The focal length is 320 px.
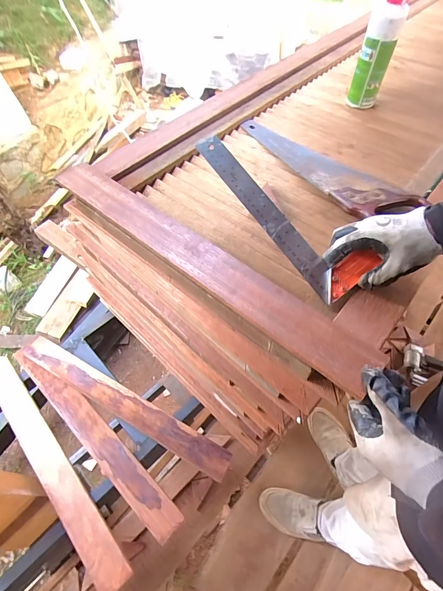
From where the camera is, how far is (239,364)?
48.8 centimetres

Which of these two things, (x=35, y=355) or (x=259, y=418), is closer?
(x=259, y=418)

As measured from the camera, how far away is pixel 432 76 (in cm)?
83.9

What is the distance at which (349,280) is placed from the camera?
435 mm

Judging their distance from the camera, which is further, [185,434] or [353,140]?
[185,434]

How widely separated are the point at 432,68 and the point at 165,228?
92.1cm

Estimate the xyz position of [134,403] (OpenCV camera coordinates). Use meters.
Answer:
(-0.211, 0.264, 0.777)

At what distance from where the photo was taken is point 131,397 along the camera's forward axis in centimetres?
78.4

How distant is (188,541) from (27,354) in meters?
0.72

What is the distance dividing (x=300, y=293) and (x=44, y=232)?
938 mm

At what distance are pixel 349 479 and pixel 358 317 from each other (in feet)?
2.24

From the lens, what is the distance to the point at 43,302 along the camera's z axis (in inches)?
81.05

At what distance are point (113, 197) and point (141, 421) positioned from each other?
0.51m

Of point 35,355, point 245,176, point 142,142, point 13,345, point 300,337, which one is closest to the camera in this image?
point 300,337

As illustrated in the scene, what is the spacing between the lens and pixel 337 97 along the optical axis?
31.00 inches

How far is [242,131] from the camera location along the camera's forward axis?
69.5cm

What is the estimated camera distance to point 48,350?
33.46 inches

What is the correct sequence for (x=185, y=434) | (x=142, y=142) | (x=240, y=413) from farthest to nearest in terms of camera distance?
(x=185, y=434)
(x=142, y=142)
(x=240, y=413)

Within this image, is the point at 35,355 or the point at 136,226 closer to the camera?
the point at 136,226

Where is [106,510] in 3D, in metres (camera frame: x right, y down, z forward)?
(-0.345, 0.642, 0.953)

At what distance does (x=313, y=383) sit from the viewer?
0.41 m

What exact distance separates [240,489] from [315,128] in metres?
1.05

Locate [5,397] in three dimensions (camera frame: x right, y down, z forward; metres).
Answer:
(-0.541, 0.257, 0.798)
